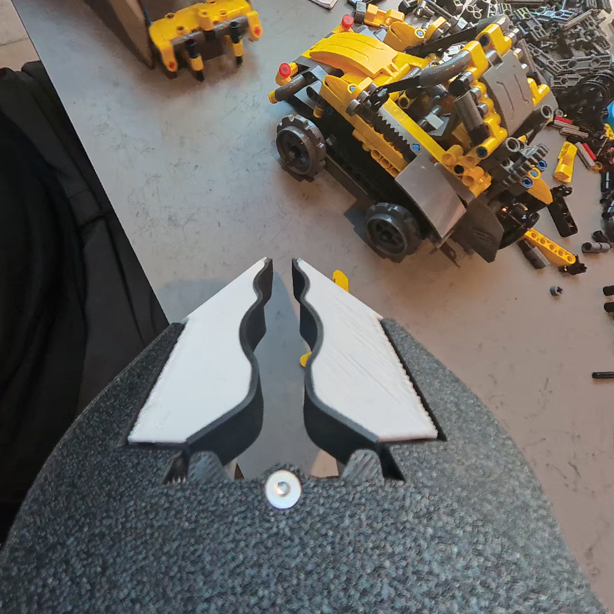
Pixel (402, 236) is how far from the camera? About 7.4 in from the camera.
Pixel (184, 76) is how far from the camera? About 8.2 in from the camera.
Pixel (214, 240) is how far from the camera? About 7.7 in from the camera.
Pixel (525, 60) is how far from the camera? About 6.3 in from the camera.
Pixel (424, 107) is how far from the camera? About 7.4 in from the camera.
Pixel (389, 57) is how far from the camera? About 7.1 in from the camera.
